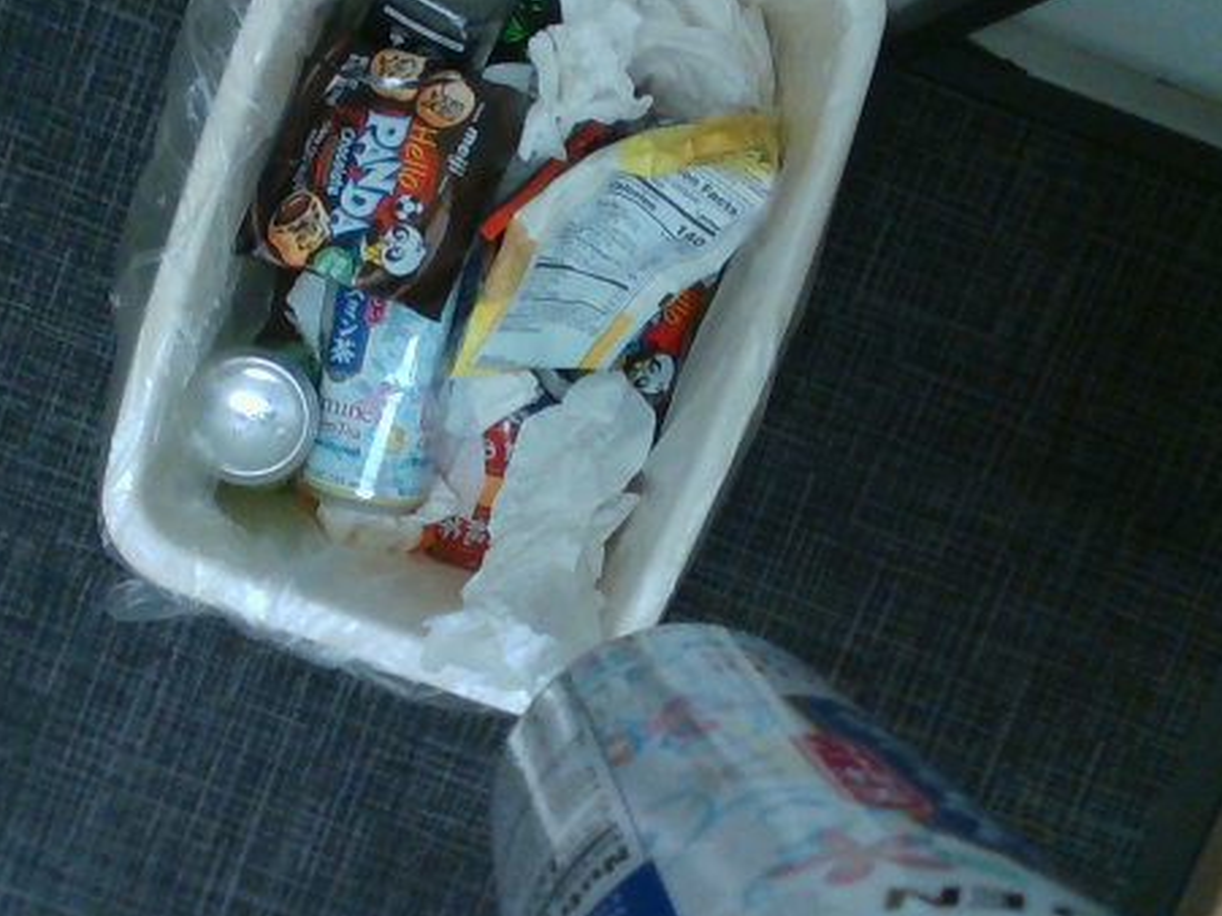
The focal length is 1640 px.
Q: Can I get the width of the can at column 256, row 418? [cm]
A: 4.9
